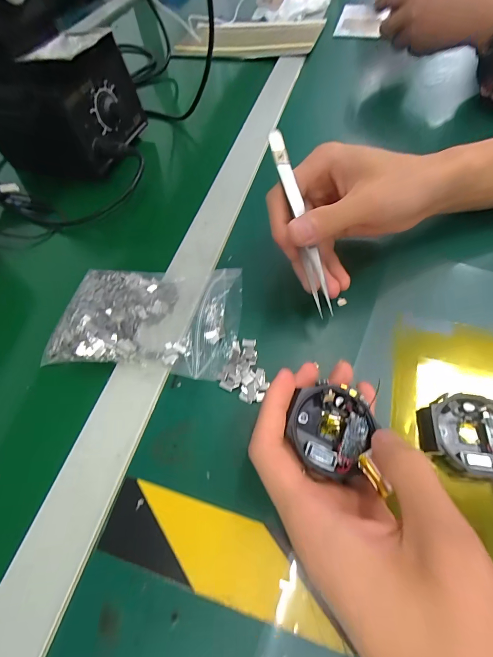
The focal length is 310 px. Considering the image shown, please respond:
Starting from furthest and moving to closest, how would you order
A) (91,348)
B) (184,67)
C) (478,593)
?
(184,67) → (91,348) → (478,593)

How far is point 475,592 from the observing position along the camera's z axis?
0.102m

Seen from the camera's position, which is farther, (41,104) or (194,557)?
(41,104)

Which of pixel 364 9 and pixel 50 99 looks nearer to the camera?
pixel 50 99

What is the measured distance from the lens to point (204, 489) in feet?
0.606

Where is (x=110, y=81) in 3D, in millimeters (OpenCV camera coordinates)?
(-148, -268, 339)

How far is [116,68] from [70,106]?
0.077 meters

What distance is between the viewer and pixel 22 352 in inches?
19.23

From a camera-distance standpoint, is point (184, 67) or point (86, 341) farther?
point (184, 67)

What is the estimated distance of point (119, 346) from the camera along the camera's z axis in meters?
0.224

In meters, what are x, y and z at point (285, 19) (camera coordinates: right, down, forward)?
(0.068, -0.545, 0.560)

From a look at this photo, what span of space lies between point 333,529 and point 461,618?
1.71 inches

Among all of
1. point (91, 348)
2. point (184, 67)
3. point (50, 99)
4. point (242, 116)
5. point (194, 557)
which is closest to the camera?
point (194, 557)

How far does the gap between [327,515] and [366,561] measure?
0.062 feet

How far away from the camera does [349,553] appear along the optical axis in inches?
4.49

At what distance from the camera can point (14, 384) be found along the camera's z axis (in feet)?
1.606

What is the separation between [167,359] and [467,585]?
18.8 centimetres

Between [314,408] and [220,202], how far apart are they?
23.7cm

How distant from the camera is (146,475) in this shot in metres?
0.188

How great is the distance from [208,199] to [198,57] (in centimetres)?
38.5

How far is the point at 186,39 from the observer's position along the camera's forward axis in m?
0.541

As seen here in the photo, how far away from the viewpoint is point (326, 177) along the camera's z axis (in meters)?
0.219

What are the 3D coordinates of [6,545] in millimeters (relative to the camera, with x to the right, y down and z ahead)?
(-328, 295, 416)
